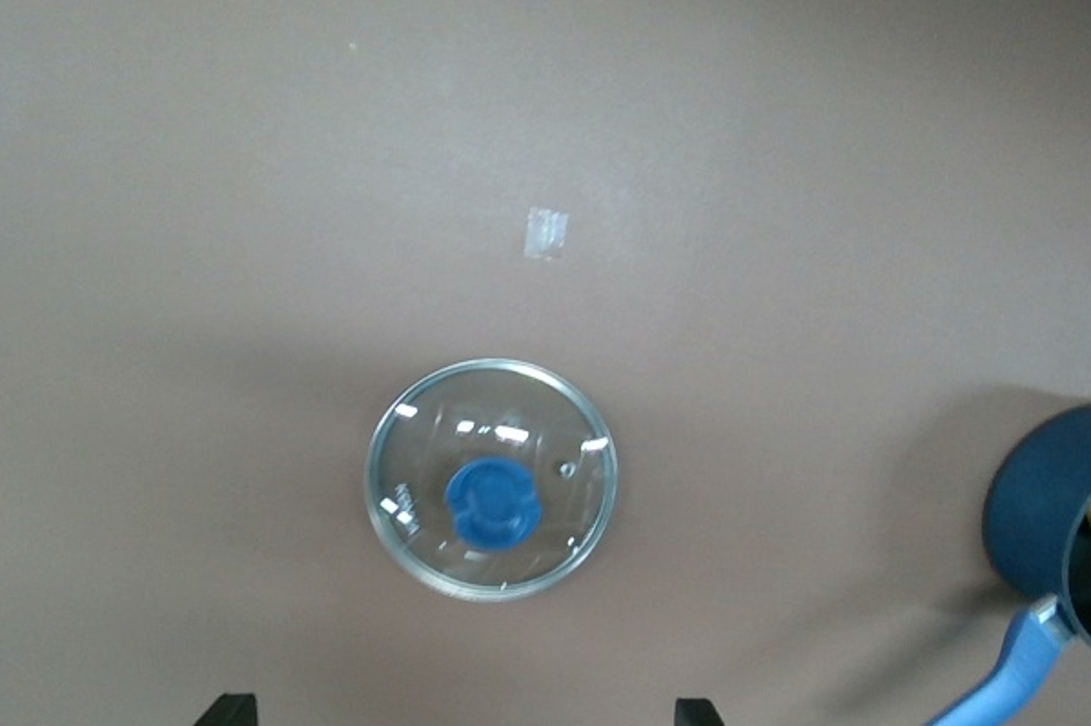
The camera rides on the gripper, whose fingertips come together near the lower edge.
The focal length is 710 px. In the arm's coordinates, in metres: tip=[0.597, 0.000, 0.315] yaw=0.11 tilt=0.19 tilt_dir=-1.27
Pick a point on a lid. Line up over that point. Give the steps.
Lid: at (494, 459)
Going straight down, the gripper lands at: (480, 407)
Gap right in the image: about 0.008 m
Gap up in the image: about -0.024 m
Image right, in the arm's axes = (cos(yaw), sin(yaw)) = (cos(0.11), sin(0.11)) = (0.994, 0.110)
Image up, in the arm's axes = (-sin(yaw), cos(yaw)) = (-0.110, 0.994)
Move = gap right * image right + gap up * image up = 0.008 * (0.994, 0.110) + (-0.024) * (-0.110, 0.994) = (0.011, -0.023) m
Goal = tip + move = (0.597, 0.000) + (0.011, -0.023) = (0.608, -0.023) m
Distance to move = sqrt(0.011^2 + (-0.023)^2) = 0.025 m
Already lined up (within 0.02 m)? 0.025 >= 0.02, so no
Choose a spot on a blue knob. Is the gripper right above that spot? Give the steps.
Blue knob: at (494, 501)
Going straight down, the gripper lands at: (480, 407)
Gap right in the image: about 0.008 m
Gap up in the image: about -0.047 m
Image right, in the arm's axes = (cos(yaw), sin(yaw)) = (cos(0.11), sin(0.11)) = (0.994, 0.110)
Image up, in the arm's axes = (-sin(yaw), cos(yaw)) = (-0.110, 0.994)
Move = gap right * image right + gap up * image up = 0.008 * (0.994, 0.110) + (-0.047) * (-0.110, 0.994) = (0.013, -0.046) m
Goal = tip + move = (0.597, 0.000) + (0.013, -0.046) = (0.610, -0.046) m
Distance to move = sqrt(0.013^2 + (-0.046)^2) = 0.048 m
Lined up (within 0.02 m)? 0.048 >= 0.02, so no
